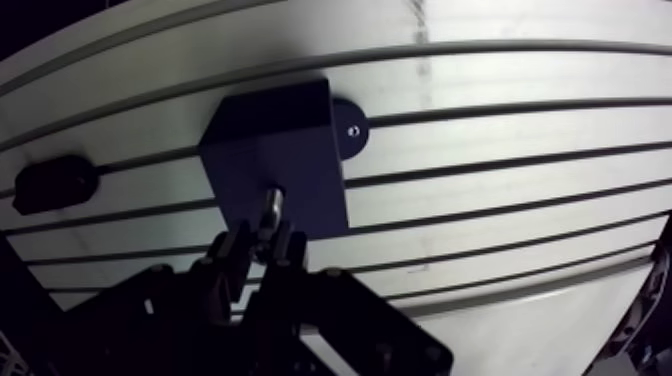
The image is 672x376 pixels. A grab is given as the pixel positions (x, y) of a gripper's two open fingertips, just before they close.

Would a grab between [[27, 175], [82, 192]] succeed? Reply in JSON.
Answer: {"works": false, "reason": "too_narrow"}

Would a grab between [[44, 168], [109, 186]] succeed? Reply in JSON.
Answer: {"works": false, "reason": "finger_hits_object"}

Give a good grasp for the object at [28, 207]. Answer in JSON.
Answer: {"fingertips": [[37, 153], [69, 211]]}

